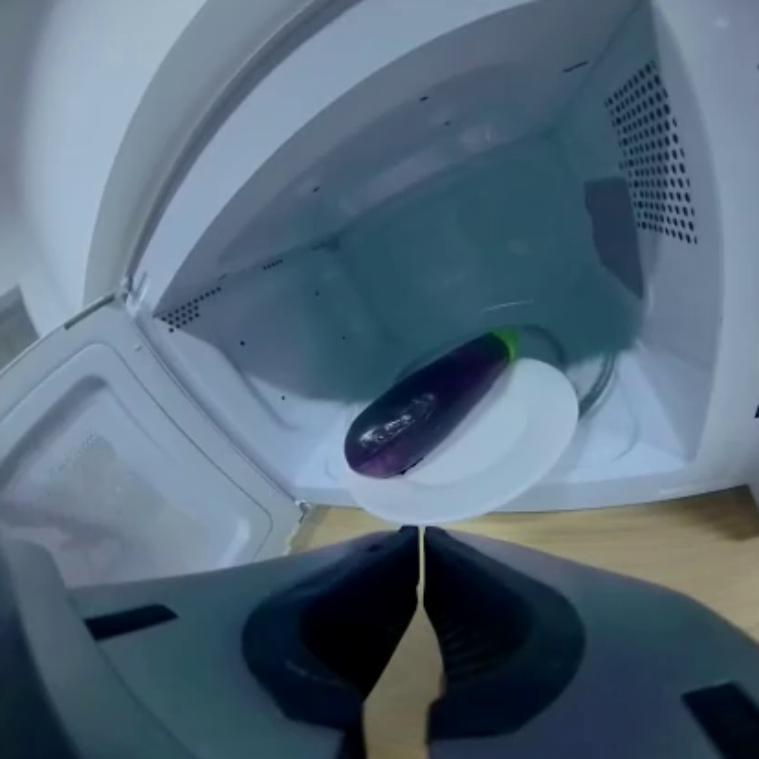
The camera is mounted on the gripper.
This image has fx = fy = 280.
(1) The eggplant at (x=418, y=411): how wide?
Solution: About 4.1 cm
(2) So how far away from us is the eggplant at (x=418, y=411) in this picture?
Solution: About 15.8 cm
